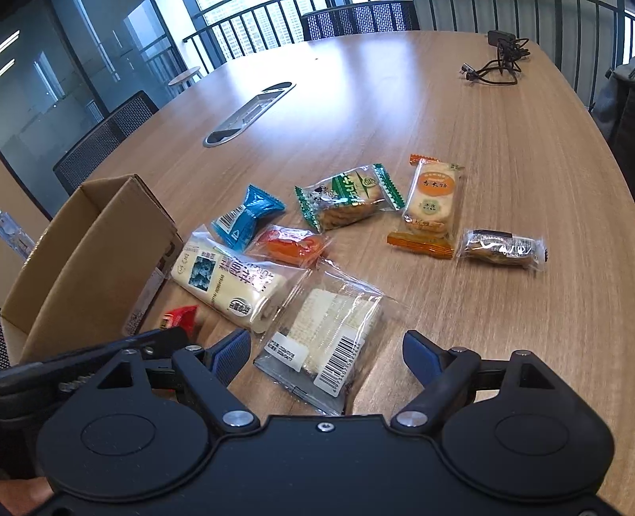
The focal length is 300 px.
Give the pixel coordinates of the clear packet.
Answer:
(329, 337)

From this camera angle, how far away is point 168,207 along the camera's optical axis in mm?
357

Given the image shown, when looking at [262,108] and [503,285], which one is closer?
[503,285]

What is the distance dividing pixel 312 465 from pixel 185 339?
16.1 centimetres

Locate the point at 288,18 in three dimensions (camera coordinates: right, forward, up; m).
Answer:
(-0.240, 1.427, 1.589)

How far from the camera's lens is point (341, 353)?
0.162 metres

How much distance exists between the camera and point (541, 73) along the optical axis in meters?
0.369

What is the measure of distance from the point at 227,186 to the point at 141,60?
93.60 inches

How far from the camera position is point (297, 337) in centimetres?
17.8

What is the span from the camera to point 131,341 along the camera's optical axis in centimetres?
13.5

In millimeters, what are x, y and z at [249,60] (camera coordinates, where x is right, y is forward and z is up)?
(-279, 870, 742)

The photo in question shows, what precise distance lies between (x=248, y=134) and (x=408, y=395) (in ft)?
1.377

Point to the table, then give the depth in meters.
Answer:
(397, 99), 0.376 meters

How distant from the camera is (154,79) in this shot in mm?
1771

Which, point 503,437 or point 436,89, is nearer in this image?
point 503,437

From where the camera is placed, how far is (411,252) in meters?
0.215

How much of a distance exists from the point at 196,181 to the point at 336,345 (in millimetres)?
325

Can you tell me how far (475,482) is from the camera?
0.036m
